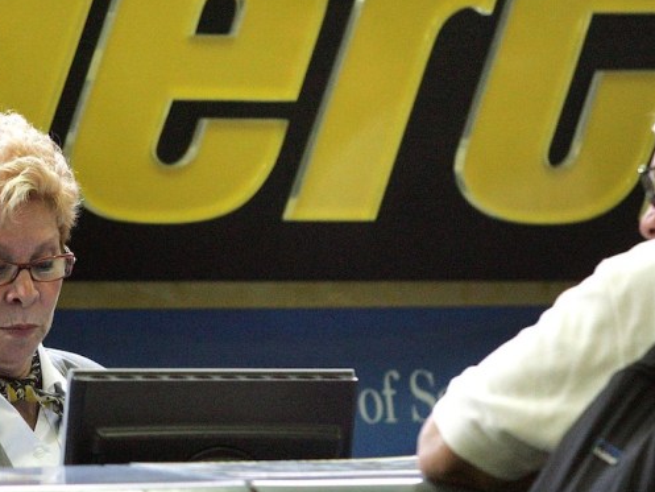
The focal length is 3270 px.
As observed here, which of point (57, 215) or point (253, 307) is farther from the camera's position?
point (253, 307)

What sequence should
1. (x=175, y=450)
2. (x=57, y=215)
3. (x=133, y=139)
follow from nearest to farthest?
(x=175, y=450) < (x=57, y=215) < (x=133, y=139)

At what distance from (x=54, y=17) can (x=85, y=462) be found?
5.16m

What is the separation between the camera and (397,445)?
10.4 meters

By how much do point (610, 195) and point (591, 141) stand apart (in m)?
0.19

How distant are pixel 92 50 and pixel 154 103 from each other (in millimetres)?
301

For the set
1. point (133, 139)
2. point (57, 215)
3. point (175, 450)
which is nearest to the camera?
point (175, 450)

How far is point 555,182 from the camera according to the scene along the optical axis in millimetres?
10527

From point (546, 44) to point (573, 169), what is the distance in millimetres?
470

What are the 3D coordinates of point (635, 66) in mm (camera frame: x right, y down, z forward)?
(988, -574, 10459)

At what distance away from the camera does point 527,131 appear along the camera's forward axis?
10431 mm

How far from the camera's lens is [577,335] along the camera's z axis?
3849 mm

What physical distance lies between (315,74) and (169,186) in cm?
57

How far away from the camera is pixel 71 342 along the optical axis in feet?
32.2

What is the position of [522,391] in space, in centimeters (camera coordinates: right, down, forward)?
(23, 17, 387)

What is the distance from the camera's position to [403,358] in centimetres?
1041

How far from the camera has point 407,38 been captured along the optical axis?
33.1 feet

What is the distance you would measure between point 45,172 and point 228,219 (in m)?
3.71

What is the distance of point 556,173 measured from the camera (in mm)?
10543

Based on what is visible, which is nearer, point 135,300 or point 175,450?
point 175,450

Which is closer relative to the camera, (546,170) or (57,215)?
(57,215)

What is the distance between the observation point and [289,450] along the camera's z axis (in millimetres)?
4751

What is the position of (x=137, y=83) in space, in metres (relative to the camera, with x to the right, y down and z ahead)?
(-0.57, -0.49, 9.79)
